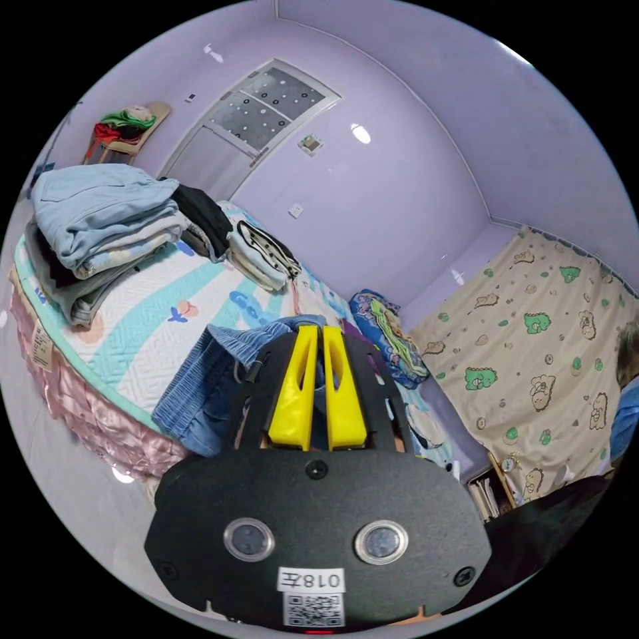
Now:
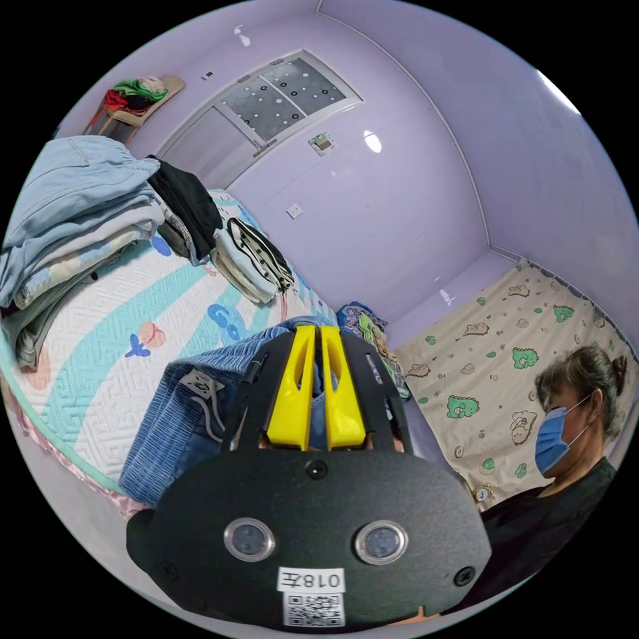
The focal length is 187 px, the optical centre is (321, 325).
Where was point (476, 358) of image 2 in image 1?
[489, 328]
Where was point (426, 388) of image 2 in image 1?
[443, 363]
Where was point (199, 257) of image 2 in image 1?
[217, 255]
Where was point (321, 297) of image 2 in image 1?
[331, 288]
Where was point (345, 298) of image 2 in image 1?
[356, 286]
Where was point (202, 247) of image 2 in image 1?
[219, 247]
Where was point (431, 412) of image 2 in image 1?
[450, 386]
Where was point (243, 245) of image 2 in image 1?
[253, 243]
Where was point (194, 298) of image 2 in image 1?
[217, 286]
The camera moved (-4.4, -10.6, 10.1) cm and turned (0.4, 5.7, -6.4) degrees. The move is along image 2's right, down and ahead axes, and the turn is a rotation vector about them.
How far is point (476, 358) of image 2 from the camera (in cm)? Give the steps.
Match in image 1: (489, 328)
Lens distortion: too large to triangulate
Depth ≈ 146.7 cm
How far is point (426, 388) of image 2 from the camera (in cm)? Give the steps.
Match in image 1: (443, 363)
Lens distortion: too large to triangulate
Depth ≈ 165.0 cm
